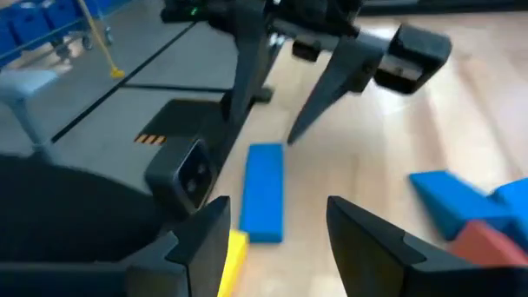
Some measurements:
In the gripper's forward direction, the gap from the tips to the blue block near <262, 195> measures 4 in.
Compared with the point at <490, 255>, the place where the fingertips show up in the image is higher.
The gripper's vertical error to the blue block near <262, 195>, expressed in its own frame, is 2 in down.
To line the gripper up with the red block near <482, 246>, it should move 4 in right and 2 in down.
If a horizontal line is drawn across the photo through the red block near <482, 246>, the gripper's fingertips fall above it.
